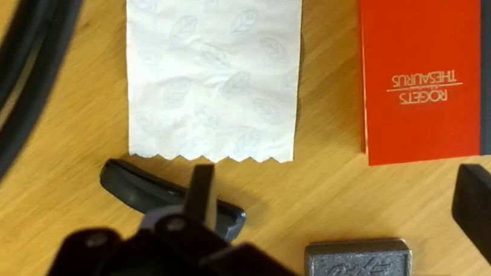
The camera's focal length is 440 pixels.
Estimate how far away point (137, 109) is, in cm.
50.5
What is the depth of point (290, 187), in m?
0.53
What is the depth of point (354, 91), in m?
0.52
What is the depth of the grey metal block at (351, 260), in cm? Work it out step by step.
True span ≈ 13.2 cm
Opposite edges: (304, 263), (412, 257)
Span in the image = sqrt((412 - 304)^2 + (263 - 257)^2) = 108 px
Depth = focal length * true span / span in the image = 440 * 13.2 / 108 = 53.8 cm
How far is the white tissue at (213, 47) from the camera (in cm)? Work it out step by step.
True span ≈ 19.5 cm
Opposite edges: (126, 44), (300, 51)
Span in the image = sqrt((300 - 126)^2 + (51 - 44)^2) = 174 px
Depth = focal length * true span / span in the image = 440 * 19.5 / 174 = 49.3 cm
